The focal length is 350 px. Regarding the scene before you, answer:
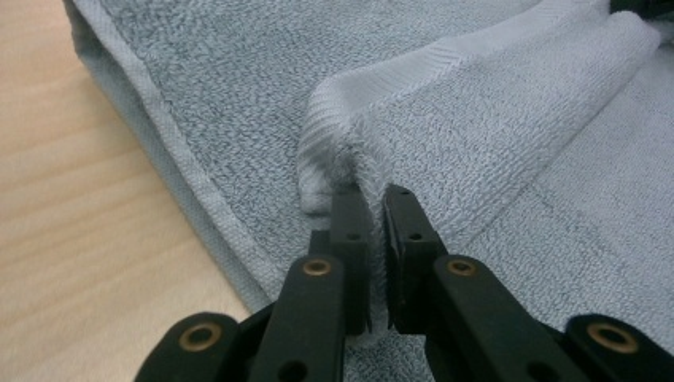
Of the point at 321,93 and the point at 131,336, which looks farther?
the point at 321,93

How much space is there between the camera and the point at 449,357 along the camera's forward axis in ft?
0.220

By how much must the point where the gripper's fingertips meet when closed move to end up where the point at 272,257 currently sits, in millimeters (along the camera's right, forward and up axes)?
(-27, -18, -11)

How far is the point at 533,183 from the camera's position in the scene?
6.85 inches

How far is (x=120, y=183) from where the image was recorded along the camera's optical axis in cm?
10.8

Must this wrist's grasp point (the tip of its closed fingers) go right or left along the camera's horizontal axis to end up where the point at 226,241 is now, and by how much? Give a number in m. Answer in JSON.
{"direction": "left", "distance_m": 0.040}

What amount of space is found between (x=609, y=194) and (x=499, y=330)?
182 mm

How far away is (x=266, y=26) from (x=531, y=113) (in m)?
0.147

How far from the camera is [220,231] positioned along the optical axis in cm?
9.4

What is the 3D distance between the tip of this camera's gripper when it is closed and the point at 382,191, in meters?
0.011

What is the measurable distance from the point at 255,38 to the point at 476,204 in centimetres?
12.5

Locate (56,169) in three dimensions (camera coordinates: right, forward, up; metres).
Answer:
(-0.087, 0.106, 0.007)

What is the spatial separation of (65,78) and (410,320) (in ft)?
0.464

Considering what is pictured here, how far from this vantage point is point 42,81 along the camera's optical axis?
4.72 inches

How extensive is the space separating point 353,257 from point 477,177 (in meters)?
0.097

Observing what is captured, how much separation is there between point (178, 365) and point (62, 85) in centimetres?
12.0

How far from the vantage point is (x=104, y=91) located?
10.6 centimetres

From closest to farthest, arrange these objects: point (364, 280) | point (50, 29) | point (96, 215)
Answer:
point (364, 280)
point (96, 215)
point (50, 29)

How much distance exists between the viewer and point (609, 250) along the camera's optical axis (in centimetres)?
16.3

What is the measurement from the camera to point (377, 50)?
0.632 feet

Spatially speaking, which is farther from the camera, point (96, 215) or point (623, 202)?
point (623, 202)

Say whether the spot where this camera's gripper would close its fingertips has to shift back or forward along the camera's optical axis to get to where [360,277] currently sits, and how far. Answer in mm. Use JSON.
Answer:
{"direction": "back", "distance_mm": 36}

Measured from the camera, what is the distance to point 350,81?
0.548ft

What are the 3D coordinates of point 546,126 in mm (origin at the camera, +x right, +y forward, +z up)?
(111, 183, 35)

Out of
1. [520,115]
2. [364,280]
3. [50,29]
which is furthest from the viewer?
[520,115]

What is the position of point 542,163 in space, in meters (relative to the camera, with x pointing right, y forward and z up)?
(0.105, 0.175, 0.014)

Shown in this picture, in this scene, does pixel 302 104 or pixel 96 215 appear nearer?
pixel 96 215
